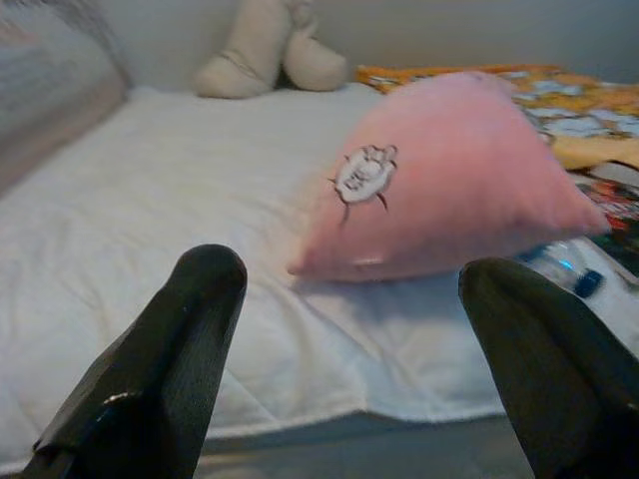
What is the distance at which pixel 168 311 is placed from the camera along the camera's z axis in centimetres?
7.1

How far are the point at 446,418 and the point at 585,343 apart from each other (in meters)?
0.340

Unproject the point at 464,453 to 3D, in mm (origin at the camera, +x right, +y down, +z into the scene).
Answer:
(141, 214, 408)

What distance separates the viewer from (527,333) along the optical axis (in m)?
0.077

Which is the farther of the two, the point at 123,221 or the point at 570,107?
the point at 570,107

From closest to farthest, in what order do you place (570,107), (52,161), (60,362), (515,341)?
(515,341), (60,362), (52,161), (570,107)

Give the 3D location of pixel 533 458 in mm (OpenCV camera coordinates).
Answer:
(39, 41, 76)

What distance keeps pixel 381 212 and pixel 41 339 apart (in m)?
0.332

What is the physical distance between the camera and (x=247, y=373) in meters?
0.361

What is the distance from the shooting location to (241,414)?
0.347 m

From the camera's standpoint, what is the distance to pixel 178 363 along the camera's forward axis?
64 mm

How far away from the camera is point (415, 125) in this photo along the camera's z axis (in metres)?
0.416

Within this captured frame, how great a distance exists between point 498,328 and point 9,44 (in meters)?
0.964

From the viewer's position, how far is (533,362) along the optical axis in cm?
7.5

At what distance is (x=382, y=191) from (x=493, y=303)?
294mm

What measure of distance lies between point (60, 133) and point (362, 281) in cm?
74.6

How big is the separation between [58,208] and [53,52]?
0.480 metres

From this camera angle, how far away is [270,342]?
1.245 feet

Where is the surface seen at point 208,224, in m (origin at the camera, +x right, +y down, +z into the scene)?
(-0.156, -0.022, 0.547)

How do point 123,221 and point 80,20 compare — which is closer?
point 123,221

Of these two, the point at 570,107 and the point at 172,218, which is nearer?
the point at 172,218

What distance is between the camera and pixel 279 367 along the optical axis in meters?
0.364

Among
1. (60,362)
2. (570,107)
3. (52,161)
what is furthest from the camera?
(570,107)
